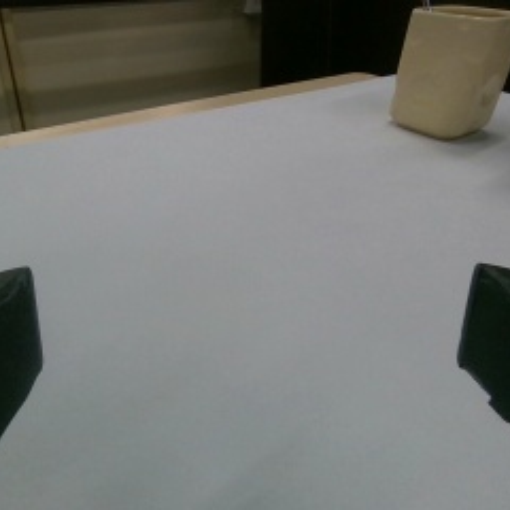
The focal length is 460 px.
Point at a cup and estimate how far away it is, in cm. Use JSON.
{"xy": [462, 37], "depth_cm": 39.7}
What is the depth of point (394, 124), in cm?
48.8
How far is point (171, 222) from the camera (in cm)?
31.2
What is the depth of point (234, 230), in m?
0.305
